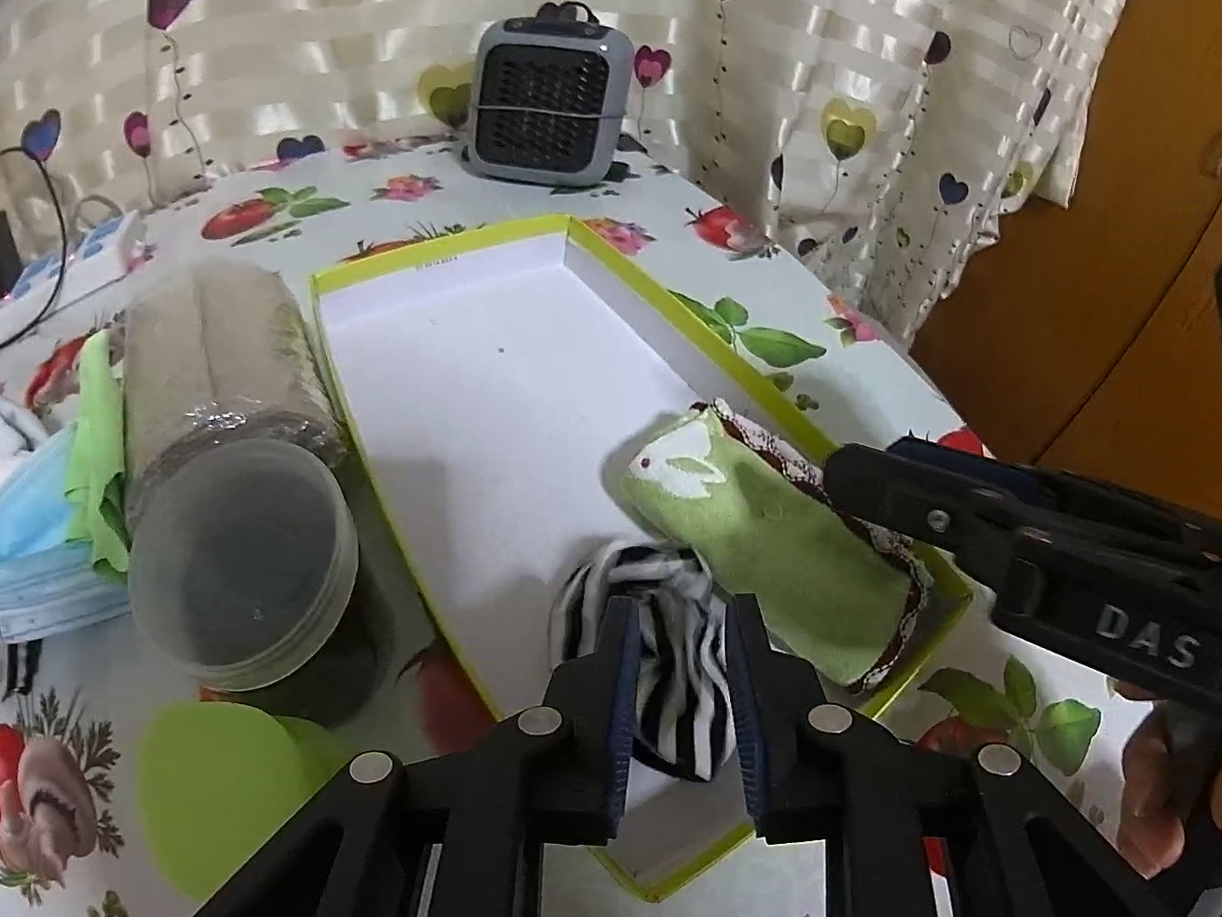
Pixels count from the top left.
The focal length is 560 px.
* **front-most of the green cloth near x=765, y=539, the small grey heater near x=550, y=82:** The green cloth
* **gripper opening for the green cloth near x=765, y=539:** 42 mm
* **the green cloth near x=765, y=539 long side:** 105 mm
